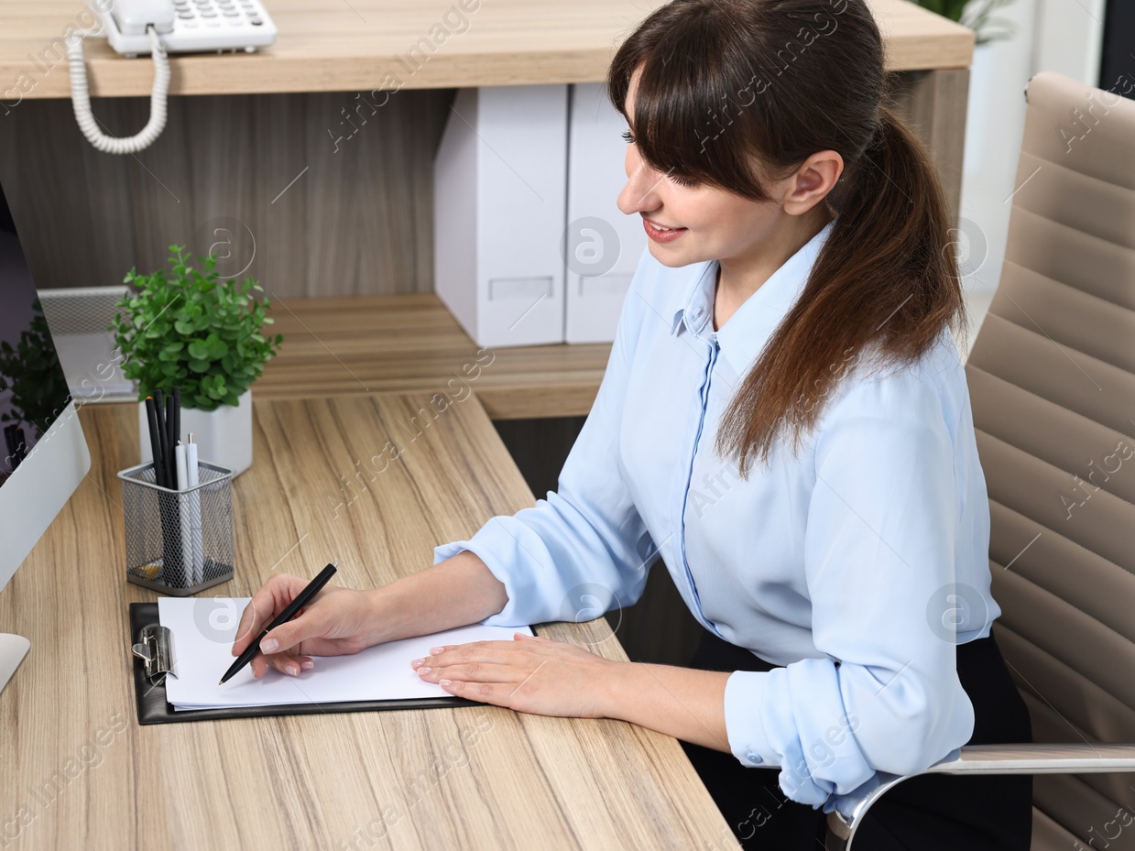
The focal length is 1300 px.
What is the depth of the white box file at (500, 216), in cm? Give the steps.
Edges: (500, 87), (500, 346)
Physical span parallel to the image plane ≈ 32.9 cm
Apparent span = 346 - 87 = 259 px
Depth = focal length · physical span / apparent span = 1300 · 32.9 / 259 = 165.1 cm
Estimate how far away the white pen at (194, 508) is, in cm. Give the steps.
Edges: (186, 433), (199, 583)
Physical span parallel to the image plane ≈ 13.5 cm
Apparent span = √((199 - 186)² + (583 - 433)²) = 151 px
Depth = focal length · physical span / apparent span = 1300 · 13.5 / 151 = 116.2 cm
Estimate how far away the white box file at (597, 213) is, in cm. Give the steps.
Edges: (605, 84), (599, 342)
Physical span parallel to the image plane ≈ 32.7 cm
Apparent span = √((605 - 599)² + (342 - 84)²) = 258 px
Depth = focal length · physical span / apparent span = 1300 · 32.7 / 258 = 164.8 cm
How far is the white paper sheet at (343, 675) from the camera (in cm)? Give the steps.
Edges: (169, 632), (531, 632)
Physical span parallel to the image plane ≈ 29.1 cm
Apparent span = 531 - 169 = 362 px
Depth = focal length · physical span / apparent span = 1300 · 29.1 / 362 = 104.5 cm
